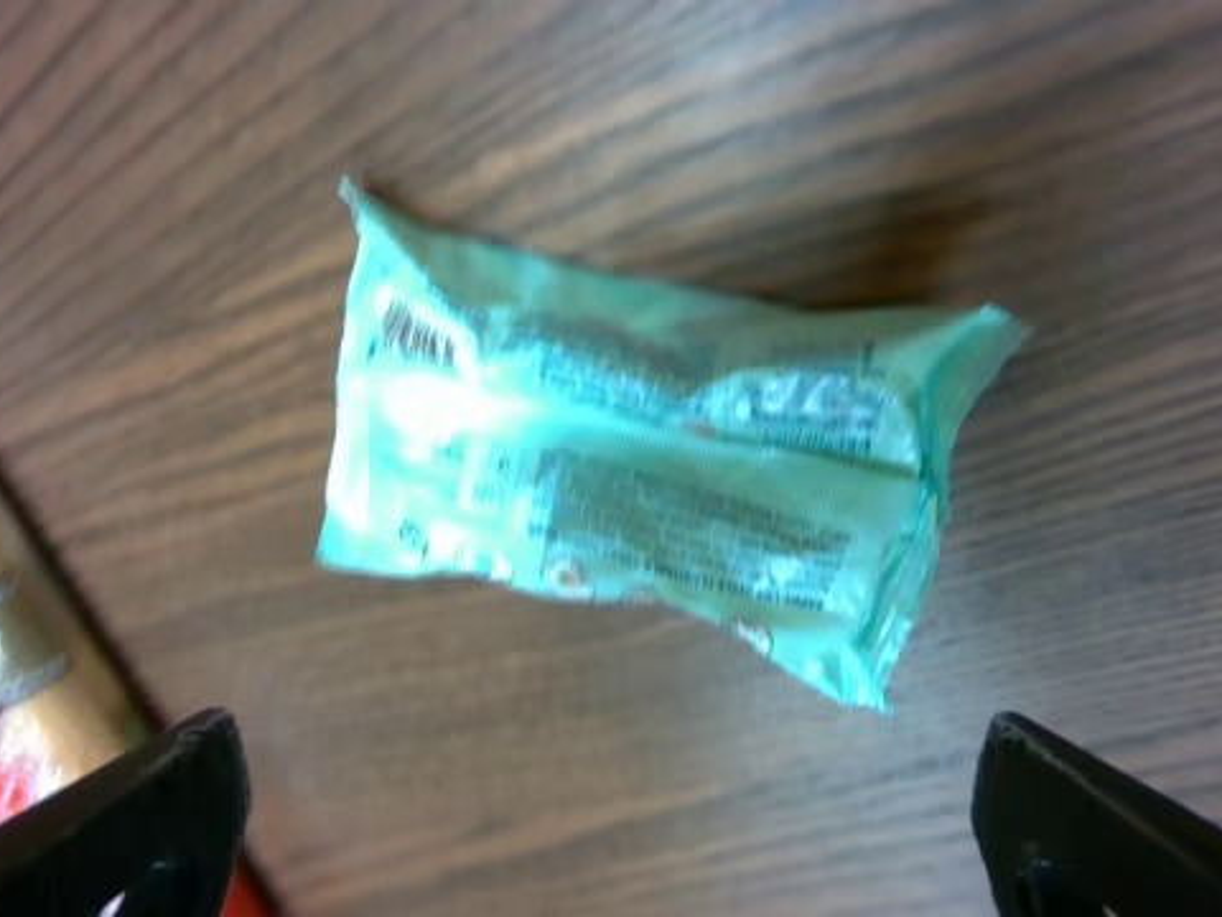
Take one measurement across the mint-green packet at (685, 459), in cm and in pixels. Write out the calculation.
Actual span ≈ 12.5 cm
Opposite edges: (338, 394), (946, 509)
Apparent span = √((946 − 338)² + (509 − 394)²) = 619 px
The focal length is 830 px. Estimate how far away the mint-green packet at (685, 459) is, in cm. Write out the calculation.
Distance from the camera = focal length × actual span ÷ apparent span = 830 × 12.5 ÷ 619 = 16.8 cm
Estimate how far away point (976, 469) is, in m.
0.164
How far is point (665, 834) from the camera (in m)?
0.227
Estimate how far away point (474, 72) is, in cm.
15.8
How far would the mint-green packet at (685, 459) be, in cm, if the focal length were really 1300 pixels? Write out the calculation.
Distance from the camera = focal length × actual span ÷ apparent span = 1300 × 12.5 ÷ 619 = 26.3 cm
